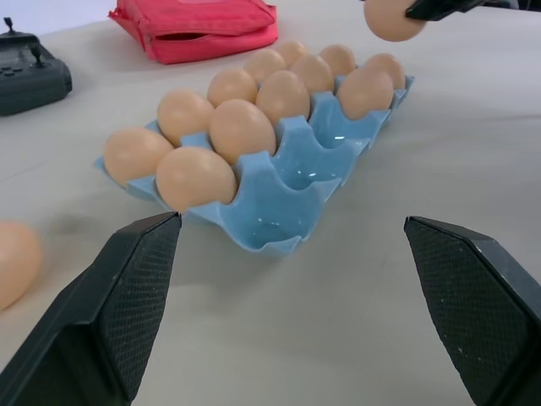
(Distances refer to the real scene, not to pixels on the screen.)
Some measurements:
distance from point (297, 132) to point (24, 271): 6.3 inches.
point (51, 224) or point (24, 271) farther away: Point (51, 224).
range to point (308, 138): 8.1 inches.
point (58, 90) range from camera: 13.0 inches.
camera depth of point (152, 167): 7.3 inches.
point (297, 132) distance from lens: 8.0 inches.
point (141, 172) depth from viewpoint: 7.3 inches.
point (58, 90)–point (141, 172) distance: 8.9 inches.
